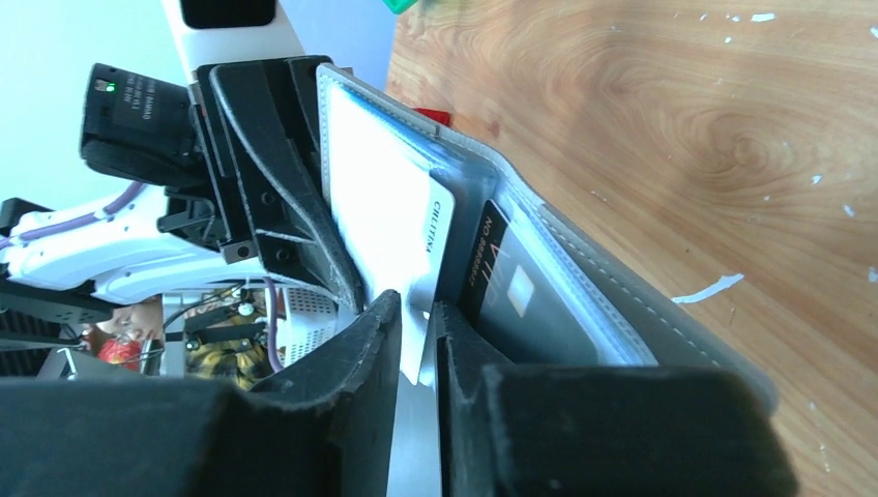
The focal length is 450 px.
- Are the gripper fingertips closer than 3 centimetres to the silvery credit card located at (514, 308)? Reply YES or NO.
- NO
